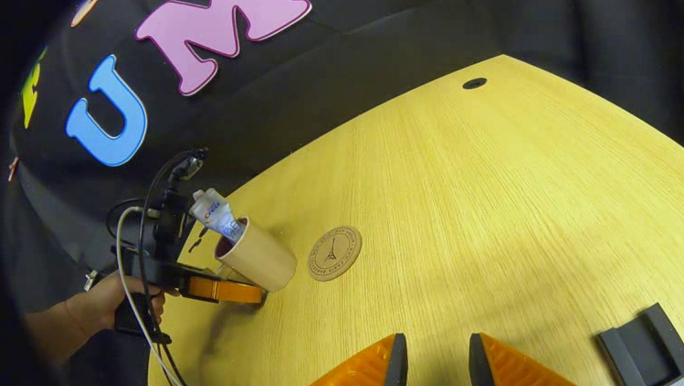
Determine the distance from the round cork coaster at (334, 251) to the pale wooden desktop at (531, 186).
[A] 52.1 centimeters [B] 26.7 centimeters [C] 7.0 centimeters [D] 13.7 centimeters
B
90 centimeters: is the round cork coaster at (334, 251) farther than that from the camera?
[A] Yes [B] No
B
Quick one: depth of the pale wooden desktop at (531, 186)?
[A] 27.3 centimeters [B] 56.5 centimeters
A
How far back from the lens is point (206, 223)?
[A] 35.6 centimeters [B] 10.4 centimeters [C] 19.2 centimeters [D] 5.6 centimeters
A
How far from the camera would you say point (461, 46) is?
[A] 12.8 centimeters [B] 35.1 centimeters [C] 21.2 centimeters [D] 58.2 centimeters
D
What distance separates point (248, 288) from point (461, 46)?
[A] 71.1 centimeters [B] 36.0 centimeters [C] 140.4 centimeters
A
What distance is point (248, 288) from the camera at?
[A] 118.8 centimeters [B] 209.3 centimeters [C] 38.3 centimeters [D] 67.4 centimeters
C
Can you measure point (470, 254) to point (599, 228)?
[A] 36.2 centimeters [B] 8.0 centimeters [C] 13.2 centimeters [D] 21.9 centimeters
C
